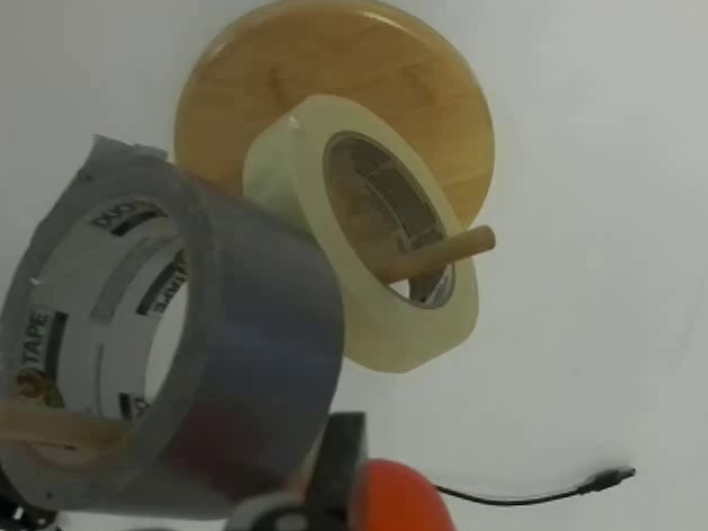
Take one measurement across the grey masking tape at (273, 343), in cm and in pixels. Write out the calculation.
True size ≈ 9.2 cm
Opposite edges: (87, 512), (243, 201)
Apparent size = sqrt((243 - 87)^2 + (512 - 201)^2) = 348 px
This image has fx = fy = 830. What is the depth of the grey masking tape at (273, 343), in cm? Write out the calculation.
Distance from the camera = focal length * true size / apparent size = 830 * 9.2 / 348 = 21.9 cm
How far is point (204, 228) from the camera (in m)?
0.214
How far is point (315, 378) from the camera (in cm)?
23.2
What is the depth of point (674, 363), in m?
0.528
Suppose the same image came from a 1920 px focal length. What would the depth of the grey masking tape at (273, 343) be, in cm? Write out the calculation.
Distance from the camera = focal length * true size / apparent size = 1920 * 9.2 / 348 = 50.8 cm
